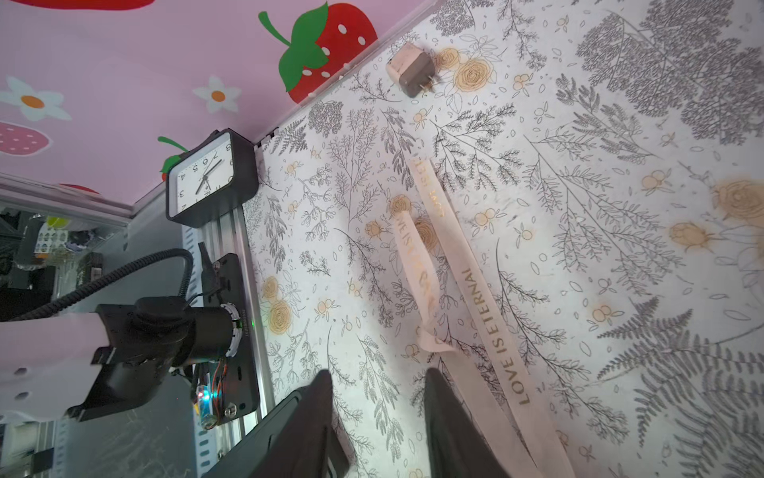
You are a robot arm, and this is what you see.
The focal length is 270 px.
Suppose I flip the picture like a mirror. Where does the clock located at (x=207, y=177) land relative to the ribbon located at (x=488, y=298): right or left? right
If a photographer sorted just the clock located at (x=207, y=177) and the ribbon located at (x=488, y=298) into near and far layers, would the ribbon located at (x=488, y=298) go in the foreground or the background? the foreground
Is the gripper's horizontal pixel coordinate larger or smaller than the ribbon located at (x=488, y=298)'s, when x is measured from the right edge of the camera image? larger
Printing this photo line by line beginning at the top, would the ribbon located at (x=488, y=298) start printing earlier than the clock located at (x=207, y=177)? no
